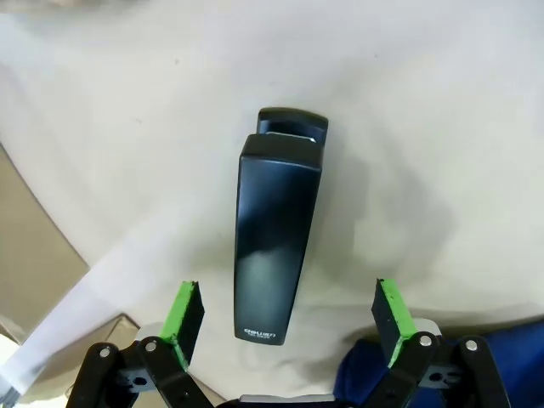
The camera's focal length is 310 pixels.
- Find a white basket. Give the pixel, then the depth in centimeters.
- I don't see a white basket.
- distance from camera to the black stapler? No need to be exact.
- From the look of it, the black stapler is 11 centimeters from the camera.
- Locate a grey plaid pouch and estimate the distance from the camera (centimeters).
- I don't see a grey plaid pouch.
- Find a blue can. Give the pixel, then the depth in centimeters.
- I can't spot any blue can.
